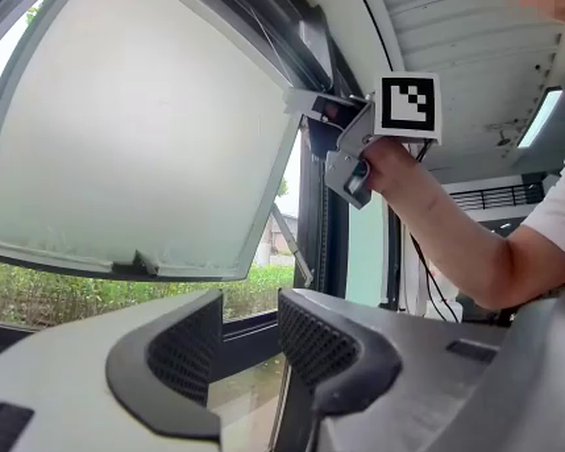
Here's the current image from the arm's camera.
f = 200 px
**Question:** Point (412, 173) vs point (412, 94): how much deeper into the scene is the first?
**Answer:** roughly 2.0 inches

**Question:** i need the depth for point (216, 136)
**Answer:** roughly 20.1 inches

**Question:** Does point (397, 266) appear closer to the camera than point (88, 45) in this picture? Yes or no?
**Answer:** no

